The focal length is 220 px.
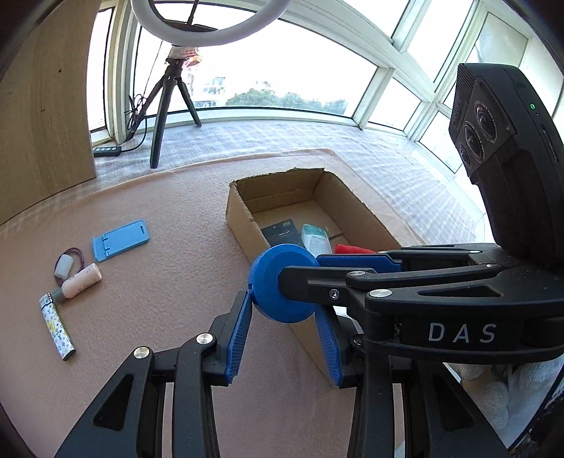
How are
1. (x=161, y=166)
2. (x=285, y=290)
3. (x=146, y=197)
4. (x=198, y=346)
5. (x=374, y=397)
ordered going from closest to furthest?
(x=374, y=397)
(x=198, y=346)
(x=285, y=290)
(x=146, y=197)
(x=161, y=166)

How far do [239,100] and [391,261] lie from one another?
0.580 m

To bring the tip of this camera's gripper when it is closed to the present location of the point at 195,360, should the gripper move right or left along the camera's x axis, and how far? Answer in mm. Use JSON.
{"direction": "left", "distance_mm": 30}

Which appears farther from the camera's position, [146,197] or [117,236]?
[146,197]

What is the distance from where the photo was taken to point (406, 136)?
1216mm

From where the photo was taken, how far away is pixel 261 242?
207mm

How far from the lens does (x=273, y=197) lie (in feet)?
0.989

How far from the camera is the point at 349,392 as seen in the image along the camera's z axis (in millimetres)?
187

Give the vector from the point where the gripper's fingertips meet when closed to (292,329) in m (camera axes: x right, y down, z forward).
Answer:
(0.010, 0.061, 0.088)

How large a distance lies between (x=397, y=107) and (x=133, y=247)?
1.355 metres

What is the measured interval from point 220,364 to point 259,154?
0.406 meters

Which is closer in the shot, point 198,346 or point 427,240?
point 198,346

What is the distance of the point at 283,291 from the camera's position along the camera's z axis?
0.111m

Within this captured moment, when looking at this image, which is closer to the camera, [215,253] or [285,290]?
[285,290]

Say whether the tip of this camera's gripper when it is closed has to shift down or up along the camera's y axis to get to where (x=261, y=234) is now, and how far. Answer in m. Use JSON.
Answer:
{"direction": "up", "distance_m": 0.040}

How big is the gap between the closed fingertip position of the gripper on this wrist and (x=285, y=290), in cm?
2.2

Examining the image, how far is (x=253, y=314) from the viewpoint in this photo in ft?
0.716

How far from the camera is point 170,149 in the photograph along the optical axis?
35.3cm

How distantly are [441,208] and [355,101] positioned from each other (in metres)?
0.554

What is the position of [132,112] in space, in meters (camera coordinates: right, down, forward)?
(-0.279, -0.237, 0.276)

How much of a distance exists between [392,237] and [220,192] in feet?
0.847

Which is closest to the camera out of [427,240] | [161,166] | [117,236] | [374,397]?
[374,397]

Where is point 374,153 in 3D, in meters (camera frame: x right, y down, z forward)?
(0.317, -0.303, 0.666)

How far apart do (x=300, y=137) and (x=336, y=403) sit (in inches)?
22.86

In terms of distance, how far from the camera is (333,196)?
1.078ft

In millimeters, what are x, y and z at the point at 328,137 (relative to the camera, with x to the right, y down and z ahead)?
(141, -321, 612)

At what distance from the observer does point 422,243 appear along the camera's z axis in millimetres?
408
